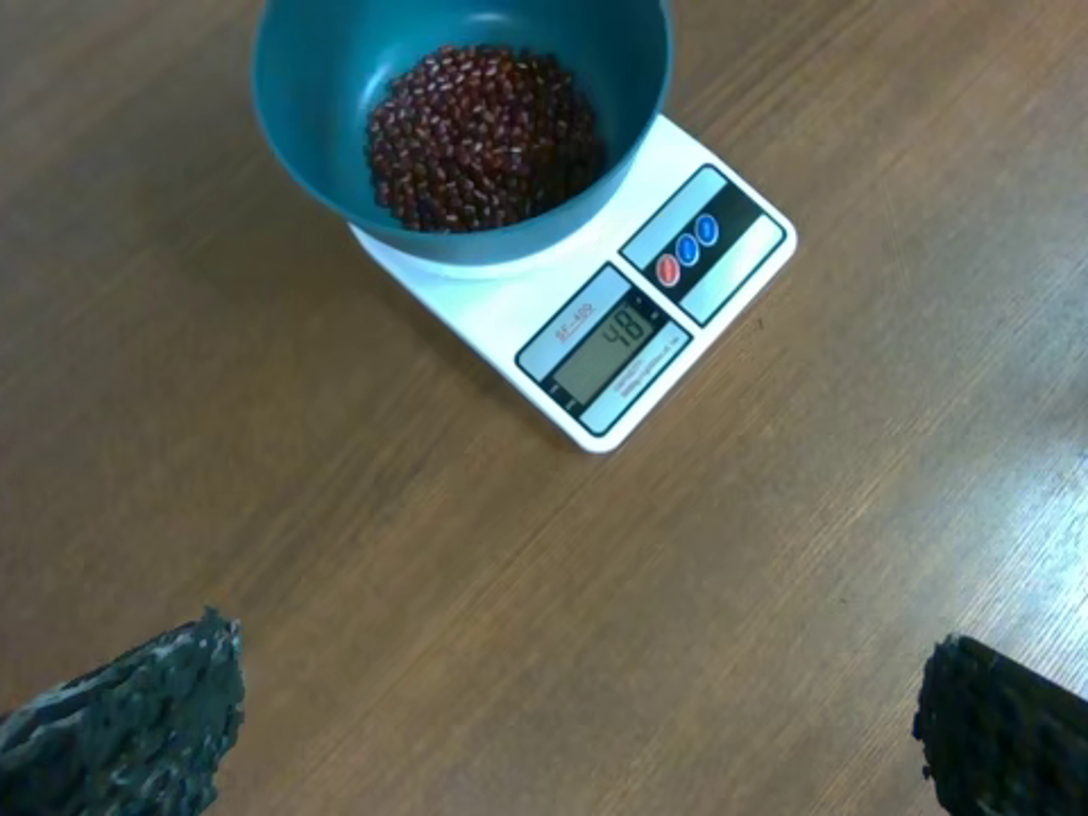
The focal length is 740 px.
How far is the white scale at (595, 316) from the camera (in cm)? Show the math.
Actual span ≈ 15.3 cm
Opposite edges: (475, 351), (678, 128)
Apparent span = √((678 - 475)² + (351 - 128)²) = 302 px
Distance from the camera = focal length · actual span / apparent span = 740 · 15.3 / 302 = 37.5 cm
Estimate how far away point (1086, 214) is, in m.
0.383
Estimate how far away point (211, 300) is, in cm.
37.8
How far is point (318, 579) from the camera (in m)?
0.341
